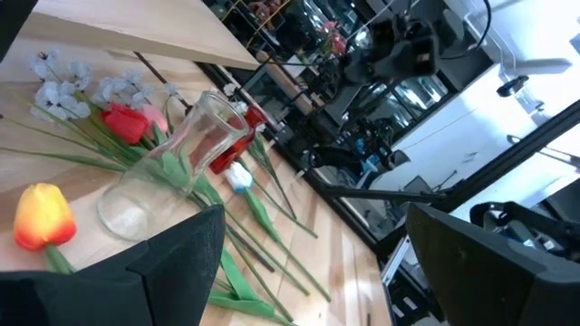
Which direction along the image's vertical axis must the gripper shift to point at the green flower stem @ (232, 239)?
(1) down
(2) up
Answer: (1)
Along the tool's pointing axis, how far past the tip is the orange tulip @ (45, 226)?
(1) 20 centimeters
(2) 12 centimeters
(3) 35 centimeters
(4) 7 centimeters
Answer: (4)
Tell the distance of the fingers tips to the red tulip @ (125, 121).
(1) 58 centimeters
(2) 7 centimeters
(3) 14 centimeters
(4) 28 centimeters
Answer: (4)
Tool tip moves 10 centimeters along its heading. Still short of the green flower stem @ (232, 239) afterwards?
(1) Yes
(2) No
Answer: (1)
What lateral and vertical jog brings the TCP onto the line toward the orange tulip @ (45, 226)?
(1) 17 centimeters left and 5 centimeters down
(2) 17 centimeters right and 5 centimeters down
(3) 17 centimeters right and 5 centimeters up
(4) 17 centimeters left and 5 centimeters up
Answer: (1)
Test item: indicate whether the green flower stem @ (232, 239) is located left or right of the gripper.
(1) left
(2) right
Answer: (1)
